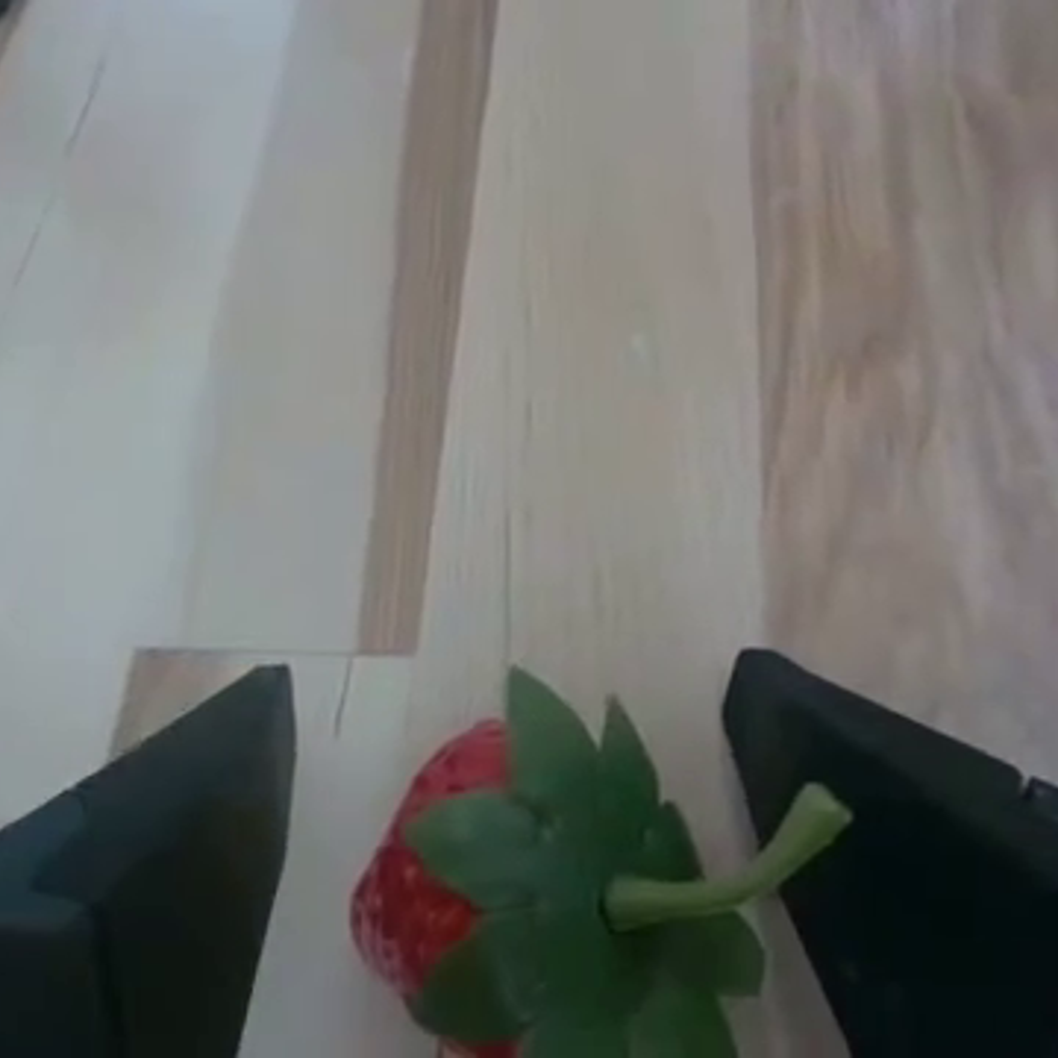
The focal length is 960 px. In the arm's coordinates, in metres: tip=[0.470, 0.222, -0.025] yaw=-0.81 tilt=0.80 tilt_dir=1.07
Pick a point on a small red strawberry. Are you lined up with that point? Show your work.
Small red strawberry: pixel (495, 900)
Spot straight below the gripper: (520, 697)
Error right in the image ≈ -0.002 m
Error up in the image ≈ -0.022 m
Image right, in the arm's axes = (cos(yaw), sin(yaw)) = (cos(-0.81), sin(-0.81)) = (0.689, -0.724)
Image up, in the arm's axes = (-sin(yaw), cos(yaw)) = (0.724, 0.689)
Move = error right × image right + error up × image up = -0.002 × (0.689, -0.724) + (-0.022) × (0.724, 0.689) = (-0.017, -0.014) m
New position = tip + move = (0.470, 0.222) + (-0.017, -0.014) = (0.453, 0.208) m
Length of the move = √((-0.017)² + (-0.014)²) = 0.022 m
Lined up (within 0.02 m)? 0.022 ≥ 0.02, so no
